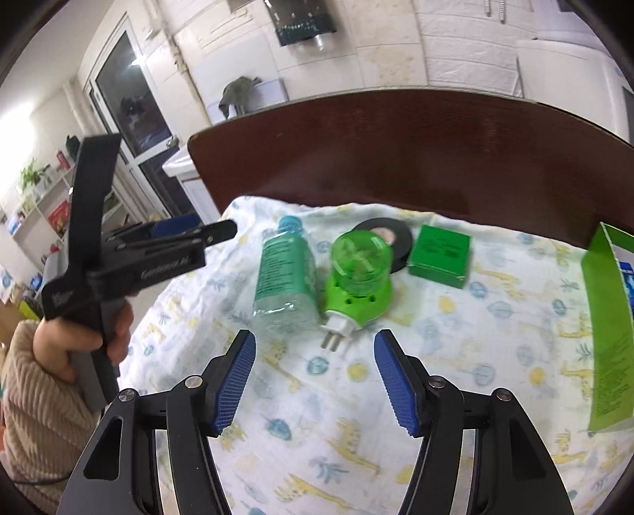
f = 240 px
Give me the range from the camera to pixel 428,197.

~241 mm

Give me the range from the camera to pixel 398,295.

~227 mm

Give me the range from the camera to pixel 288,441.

~162 mm

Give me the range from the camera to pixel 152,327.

~293 mm

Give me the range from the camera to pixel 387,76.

~516 mm

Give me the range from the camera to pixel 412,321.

~205 mm

